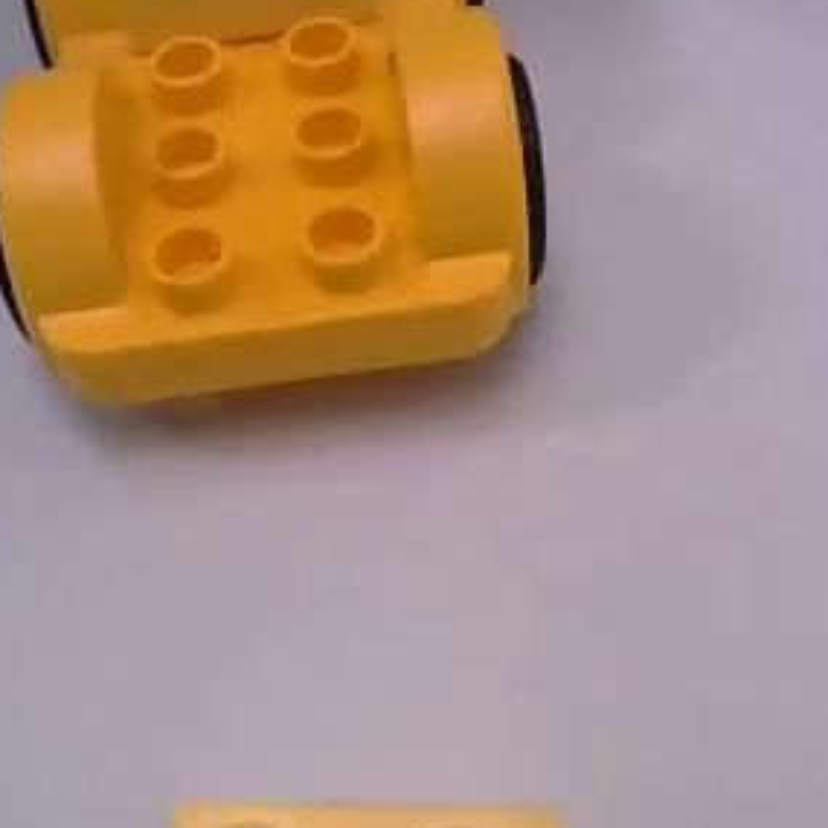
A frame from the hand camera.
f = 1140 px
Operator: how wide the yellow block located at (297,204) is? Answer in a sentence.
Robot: The width across the yellow block located at (297,204) works out to 5.5cm.
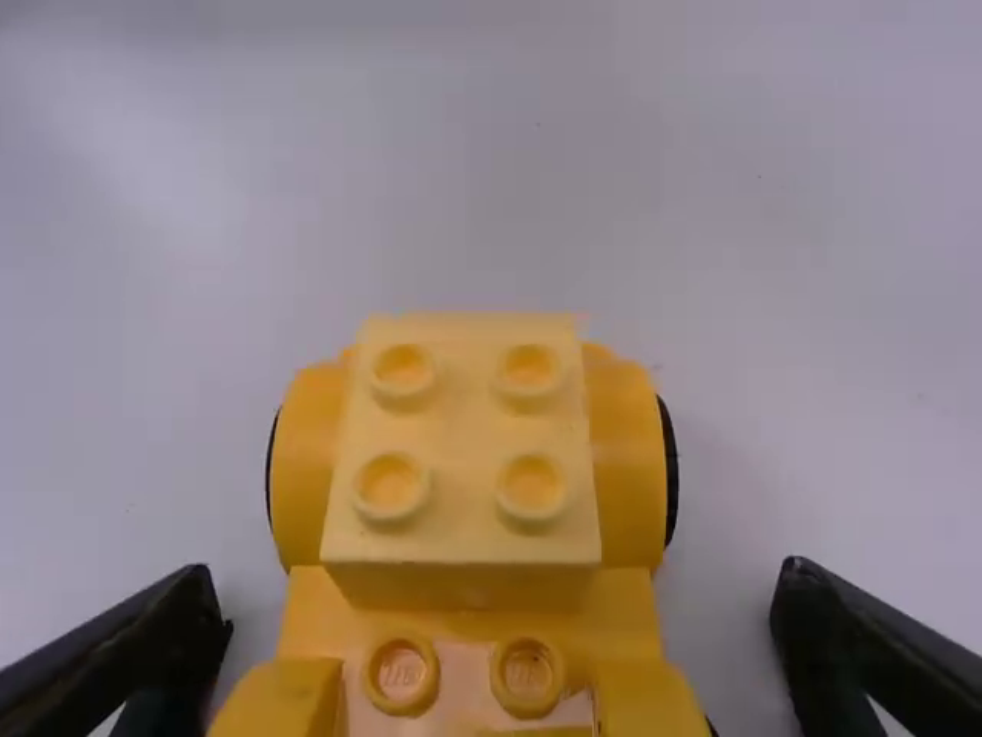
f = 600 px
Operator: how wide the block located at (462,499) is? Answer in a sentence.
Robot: The width across the block located at (462,499) works out to 3.1cm.
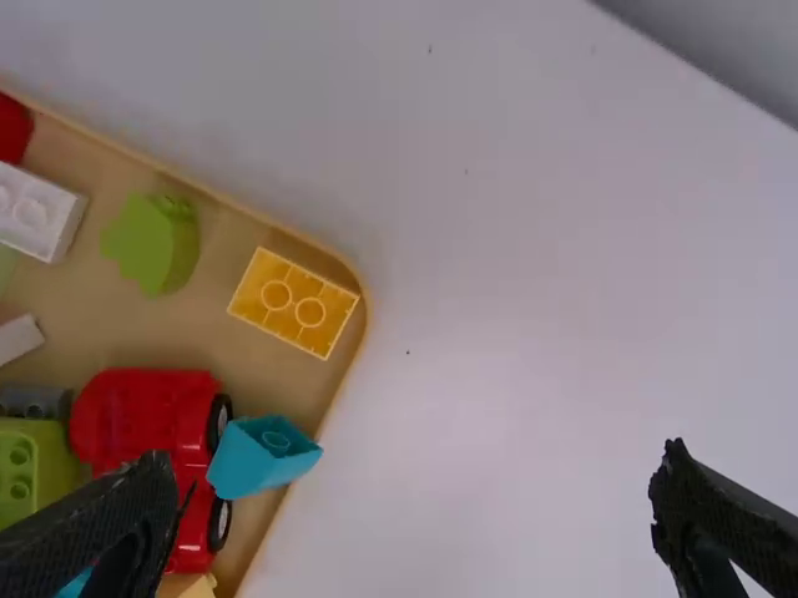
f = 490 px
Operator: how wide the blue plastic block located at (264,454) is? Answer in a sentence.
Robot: The width across the blue plastic block located at (264,454) works out to 4.4cm.
